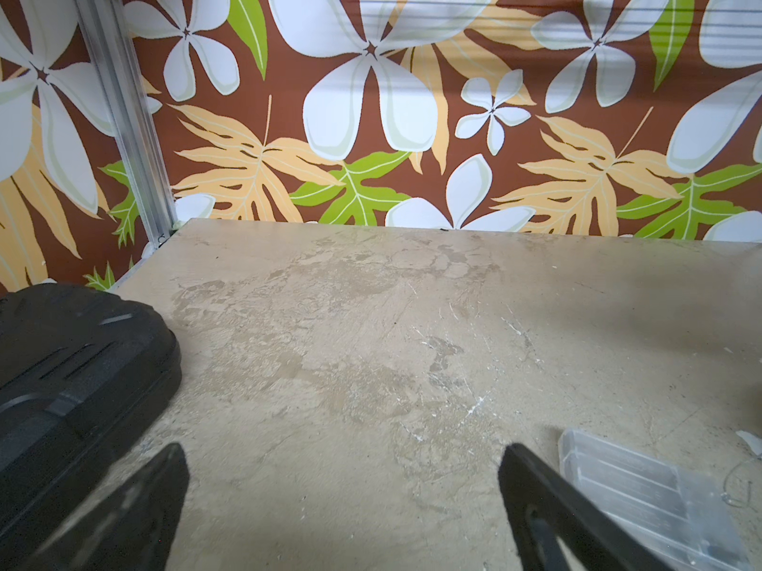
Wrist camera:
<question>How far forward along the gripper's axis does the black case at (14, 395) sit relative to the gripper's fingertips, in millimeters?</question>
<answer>61</answer>
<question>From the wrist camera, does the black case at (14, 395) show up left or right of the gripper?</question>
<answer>left</answer>
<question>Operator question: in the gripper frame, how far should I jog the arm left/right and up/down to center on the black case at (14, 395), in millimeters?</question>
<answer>172 to the left; 36 down</answer>
